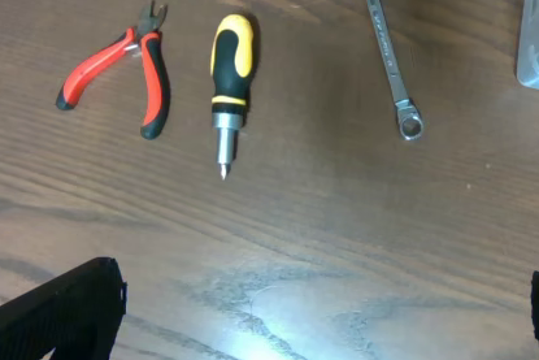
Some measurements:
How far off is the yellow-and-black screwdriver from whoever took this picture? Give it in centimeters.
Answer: 30.3
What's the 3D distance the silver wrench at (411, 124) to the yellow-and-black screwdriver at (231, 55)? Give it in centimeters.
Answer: 14.1
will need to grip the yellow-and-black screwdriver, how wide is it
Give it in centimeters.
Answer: 2.4
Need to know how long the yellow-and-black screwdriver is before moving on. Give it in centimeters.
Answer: 10.6
